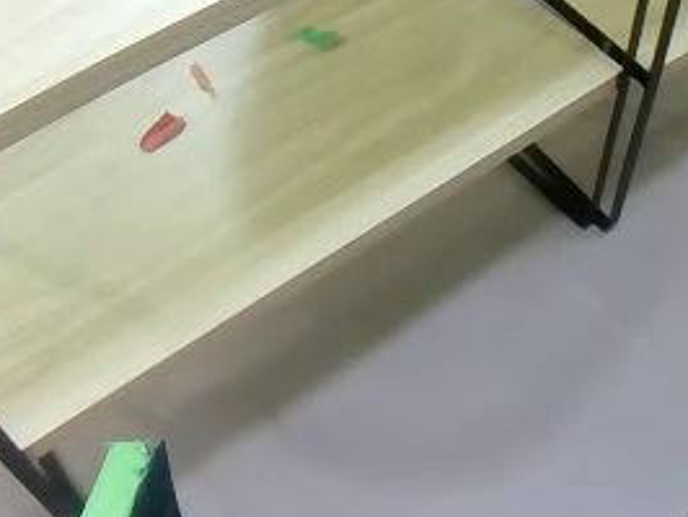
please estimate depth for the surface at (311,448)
58 centimetres.
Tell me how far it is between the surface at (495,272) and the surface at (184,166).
24 centimetres.
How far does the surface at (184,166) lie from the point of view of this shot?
50 centimetres.
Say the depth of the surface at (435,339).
62 centimetres.
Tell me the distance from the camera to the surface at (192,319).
45 centimetres.
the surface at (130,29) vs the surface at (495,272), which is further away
The surface at (495,272).
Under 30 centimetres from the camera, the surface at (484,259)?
Nope.
